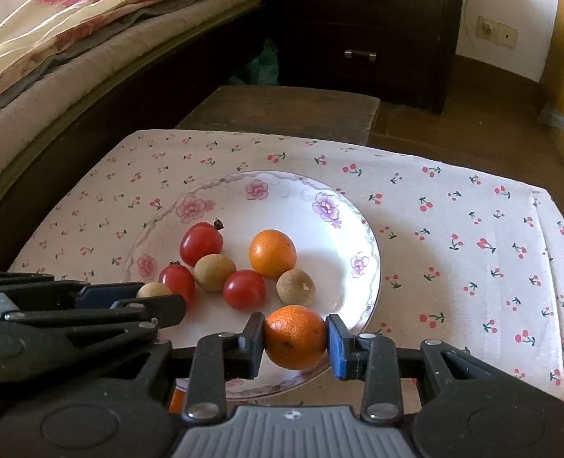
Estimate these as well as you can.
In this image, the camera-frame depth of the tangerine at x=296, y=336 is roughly 0.124 metres.
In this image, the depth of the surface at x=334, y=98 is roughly 0.420 metres.
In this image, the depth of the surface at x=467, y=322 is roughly 0.182 metres.
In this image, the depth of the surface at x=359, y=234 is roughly 0.209 metres.
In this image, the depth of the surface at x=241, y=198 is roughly 0.260 metres.
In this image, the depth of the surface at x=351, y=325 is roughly 0.166 metres.
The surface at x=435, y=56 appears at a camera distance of 0.685 metres.
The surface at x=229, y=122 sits 0.402 metres from the camera.
